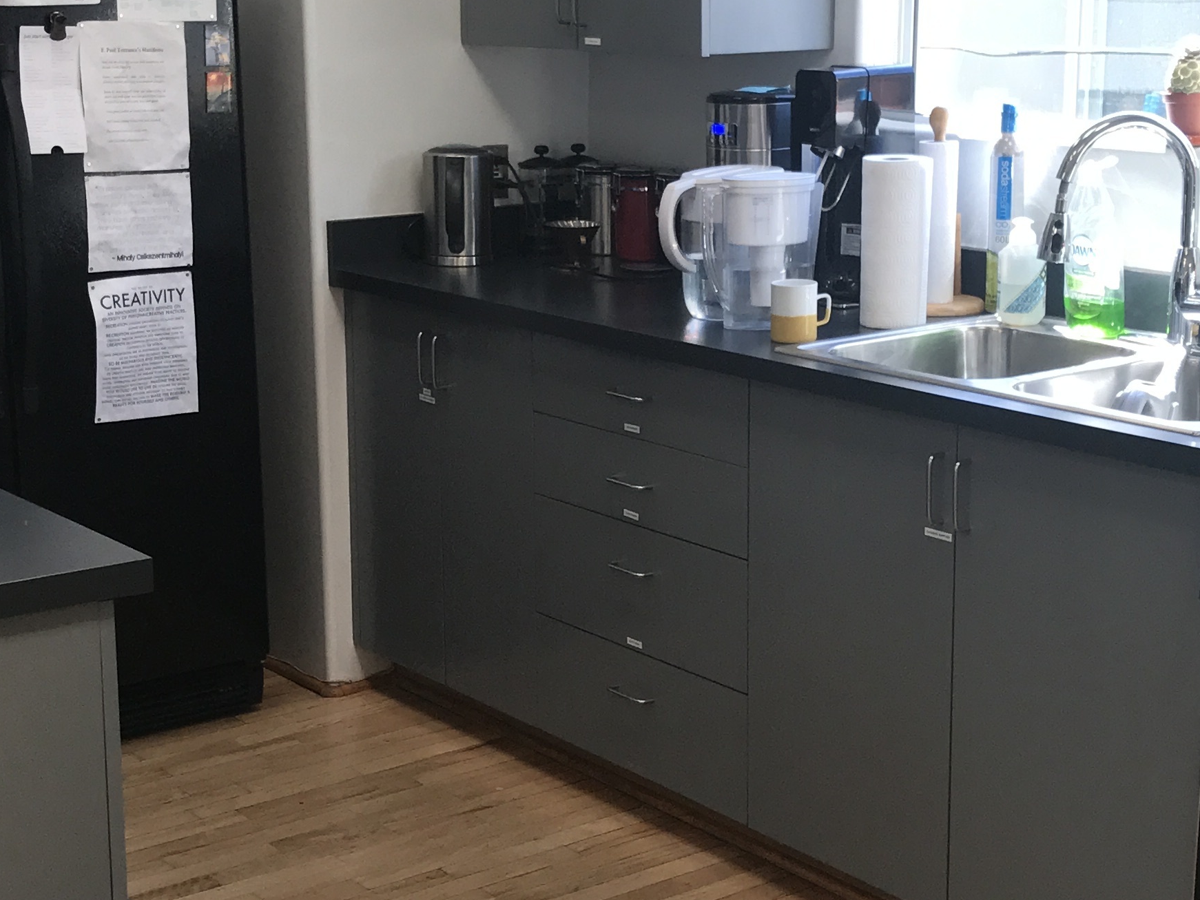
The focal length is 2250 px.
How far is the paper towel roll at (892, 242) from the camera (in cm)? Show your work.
Opposite edges: (897, 154), (892, 329)
Actual span ≈ 29.3 cm
Span in pixels = √((897 − 892)² + (329 − 154)²) = 175 px
Depth = focal length × actual span / span in pixels = 2250 × 29.3 / 175 = 376.7 cm
